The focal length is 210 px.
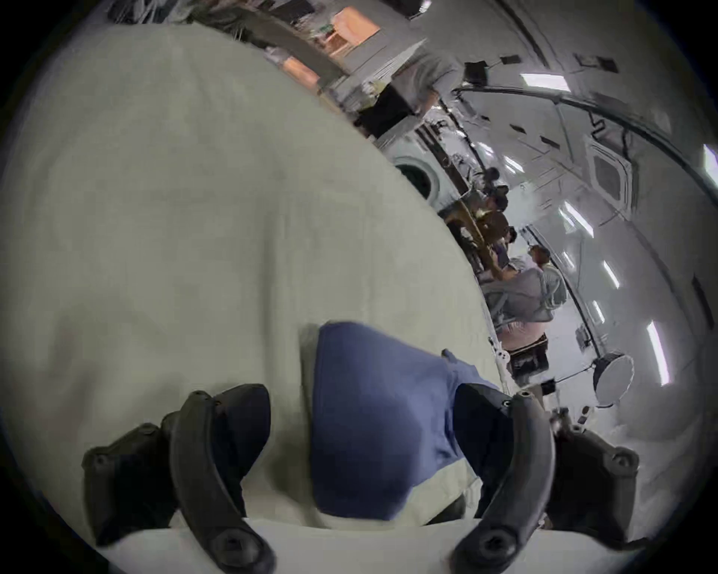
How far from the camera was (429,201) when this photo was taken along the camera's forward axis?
4.455 feet

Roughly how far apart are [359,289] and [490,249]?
179.4 centimetres

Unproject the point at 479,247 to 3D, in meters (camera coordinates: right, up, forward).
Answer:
(0.996, 0.331, 1.568)

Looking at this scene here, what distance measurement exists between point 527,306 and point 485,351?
3.280 ft

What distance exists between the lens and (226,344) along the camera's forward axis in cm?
9.5

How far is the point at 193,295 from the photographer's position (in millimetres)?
89

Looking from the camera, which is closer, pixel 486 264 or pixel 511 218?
pixel 486 264

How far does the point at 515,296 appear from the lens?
1226 millimetres

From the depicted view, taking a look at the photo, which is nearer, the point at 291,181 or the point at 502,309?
the point at 291,181

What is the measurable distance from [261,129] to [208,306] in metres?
0.229

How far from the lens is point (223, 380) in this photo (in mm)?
86

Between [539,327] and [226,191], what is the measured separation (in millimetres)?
2108

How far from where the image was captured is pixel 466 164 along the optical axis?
1385 mm

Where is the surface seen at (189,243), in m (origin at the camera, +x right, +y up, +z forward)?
(-0.098, 0.026, 0.096)

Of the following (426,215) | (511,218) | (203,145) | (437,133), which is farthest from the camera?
(511,218)

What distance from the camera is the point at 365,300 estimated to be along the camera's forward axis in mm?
204

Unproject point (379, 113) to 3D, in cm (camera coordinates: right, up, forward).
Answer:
(16.9, 145.2, 137.9)

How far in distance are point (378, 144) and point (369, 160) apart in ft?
3.343

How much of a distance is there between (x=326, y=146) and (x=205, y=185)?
28.4cm

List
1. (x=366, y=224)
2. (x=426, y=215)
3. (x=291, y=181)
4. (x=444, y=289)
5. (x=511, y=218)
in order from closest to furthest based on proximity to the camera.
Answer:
(x=291, y=181) < (x=366, y=224) < (x=444, y=289) < (x=426, y=215) < (x=511, y=218)

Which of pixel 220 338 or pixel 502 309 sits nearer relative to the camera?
pixel 220 338

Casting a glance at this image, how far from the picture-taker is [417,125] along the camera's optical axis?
0.986 m

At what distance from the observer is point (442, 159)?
1.103 meters
